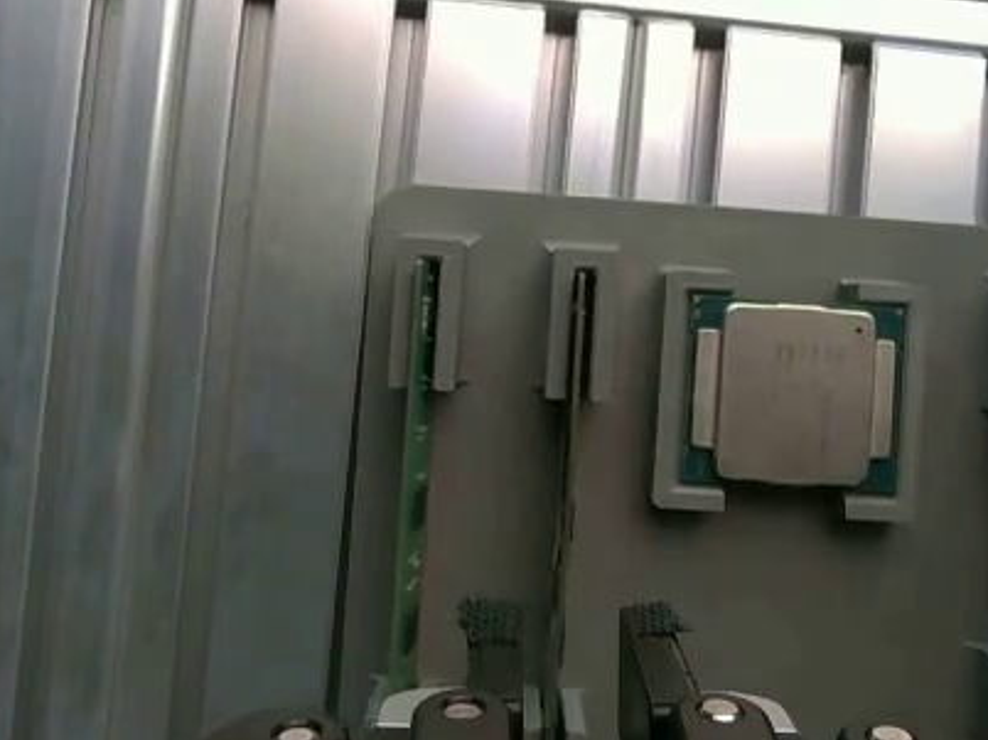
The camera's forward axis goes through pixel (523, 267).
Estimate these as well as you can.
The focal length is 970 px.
Give the 3D coordinates of the square silver processor chip relative to the camera origin, in centimetres, with the axis convention x forward, y right, z down.

(23.3, 6.6, 2.5)

